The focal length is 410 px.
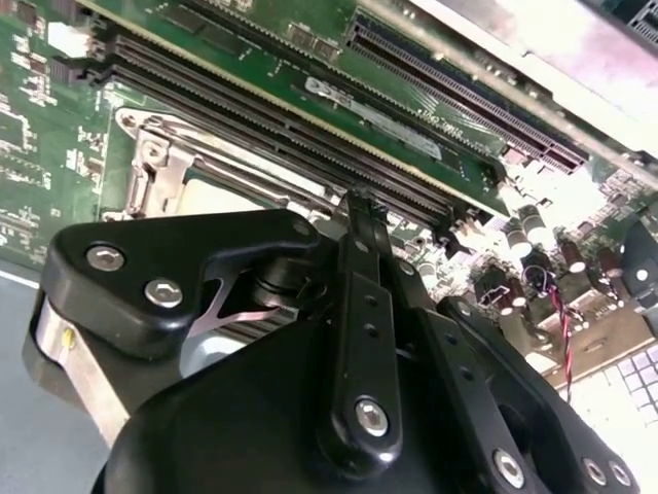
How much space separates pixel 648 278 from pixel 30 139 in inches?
9.91

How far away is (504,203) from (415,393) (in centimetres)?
7.9

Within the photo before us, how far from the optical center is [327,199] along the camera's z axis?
16.4 cm

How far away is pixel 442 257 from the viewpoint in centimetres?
18.3

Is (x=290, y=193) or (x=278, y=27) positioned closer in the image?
(x=278, y=27)

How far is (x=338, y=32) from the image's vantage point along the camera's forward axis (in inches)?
4.88

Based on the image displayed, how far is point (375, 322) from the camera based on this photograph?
85 millimetres

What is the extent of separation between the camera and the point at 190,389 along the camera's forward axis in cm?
6.1

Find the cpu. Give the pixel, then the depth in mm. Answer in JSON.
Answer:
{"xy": [222, 197], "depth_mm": 162}

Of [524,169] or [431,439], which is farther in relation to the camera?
[524,169]

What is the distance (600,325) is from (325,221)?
13.2cm

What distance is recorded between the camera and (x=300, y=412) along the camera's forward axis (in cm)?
6.6

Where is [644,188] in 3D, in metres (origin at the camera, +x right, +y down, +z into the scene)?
(0.118, -0.021, 0.151)

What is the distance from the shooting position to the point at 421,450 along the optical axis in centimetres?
6.9

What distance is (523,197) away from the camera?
157 millimetres

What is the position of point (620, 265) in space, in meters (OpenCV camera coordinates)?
(0.122, 0.008, 0.168)

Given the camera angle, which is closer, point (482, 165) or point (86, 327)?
point (86, 327)

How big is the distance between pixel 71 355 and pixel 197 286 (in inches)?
0.99
